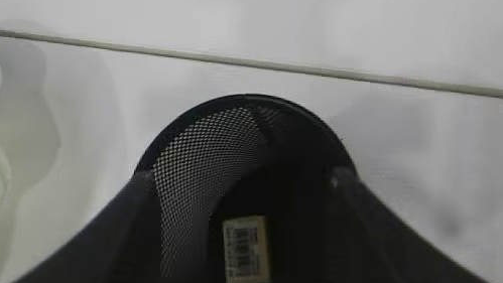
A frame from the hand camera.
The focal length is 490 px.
distance, fingertips to the pen holder at pixel (221, 149): 100 millimetres.
fingertip plane to the eraser at pixel (247, 250): 92 millimetres.
lateral move to align with the eraser at pixel (247, 250): 6 millimetres right.
